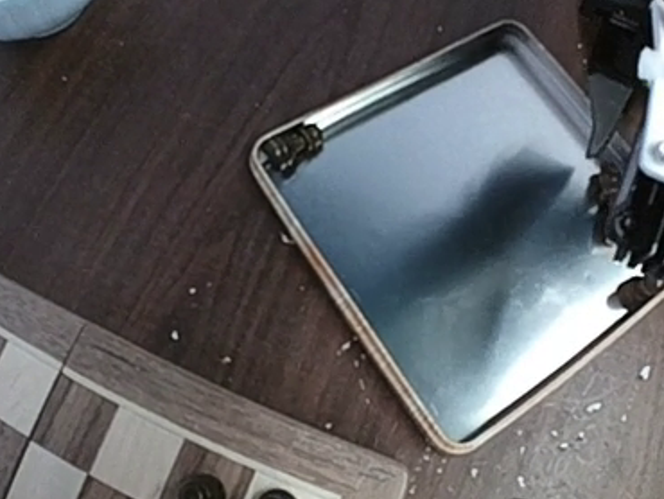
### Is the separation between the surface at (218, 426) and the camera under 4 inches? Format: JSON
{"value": false}

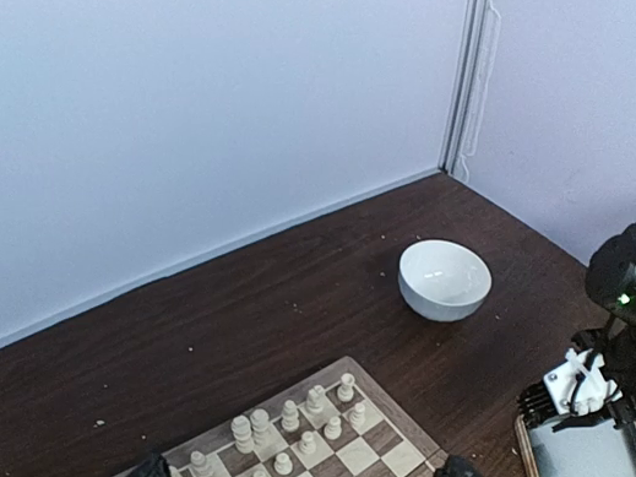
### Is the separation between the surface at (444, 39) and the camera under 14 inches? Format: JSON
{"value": false}

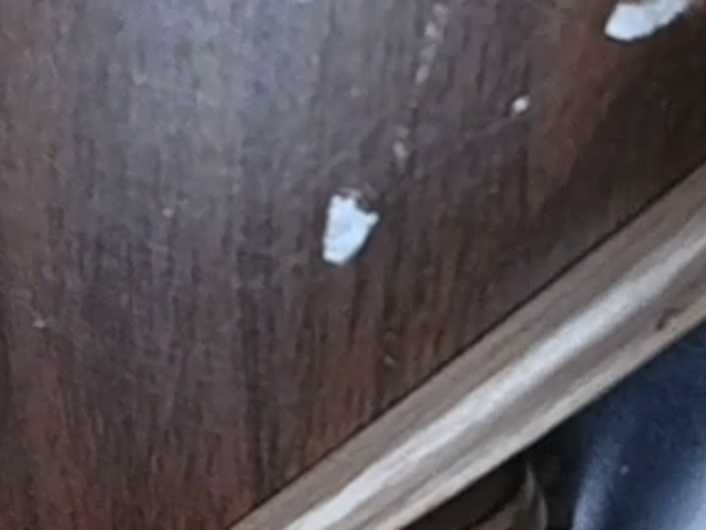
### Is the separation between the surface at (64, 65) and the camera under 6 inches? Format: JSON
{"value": true}

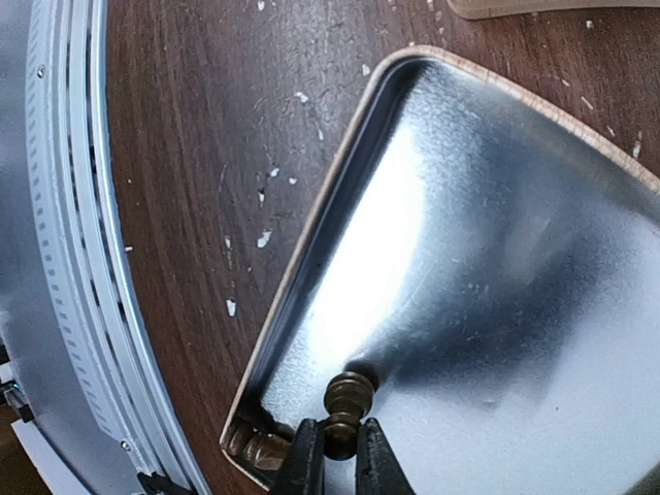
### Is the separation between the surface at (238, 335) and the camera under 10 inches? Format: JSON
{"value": true}

